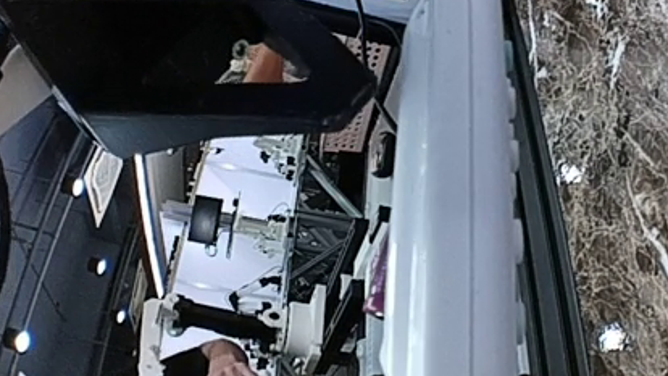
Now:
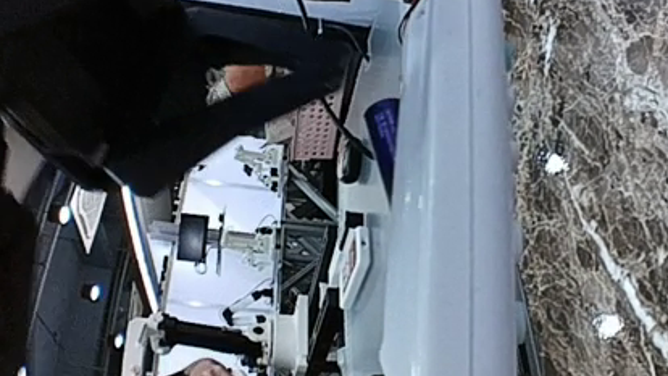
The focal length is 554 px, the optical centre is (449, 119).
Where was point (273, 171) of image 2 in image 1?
[290, 160]
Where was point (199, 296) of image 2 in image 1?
[206, 278]
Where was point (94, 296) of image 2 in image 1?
[100, 270]
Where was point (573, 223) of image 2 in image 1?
[633, 229]
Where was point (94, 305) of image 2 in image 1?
[99, 279]
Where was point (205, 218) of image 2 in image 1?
[219, 201]
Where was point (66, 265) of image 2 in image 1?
[76, 237]
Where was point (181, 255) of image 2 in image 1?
[192, 236]
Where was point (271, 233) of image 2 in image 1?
[285, 221]
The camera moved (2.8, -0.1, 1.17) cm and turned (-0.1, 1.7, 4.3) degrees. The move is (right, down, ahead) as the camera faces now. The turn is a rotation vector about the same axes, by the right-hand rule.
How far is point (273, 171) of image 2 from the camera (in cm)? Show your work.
In image 1: (290, 160)
Lens distortion: small
Corrected for the turn = (290, 160) rotated by (0.1, -1.7, -4.3) degrees = (276, 172)
Shift in x = 276 - 273 = 3 px, too small to triangulate
Depth by eye ≈ 375.8 cm
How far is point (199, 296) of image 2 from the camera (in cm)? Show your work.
In image 1: (206, 278)
Lens distortion: too large to triangulate
Depth by eye ≈ 330.7 cm
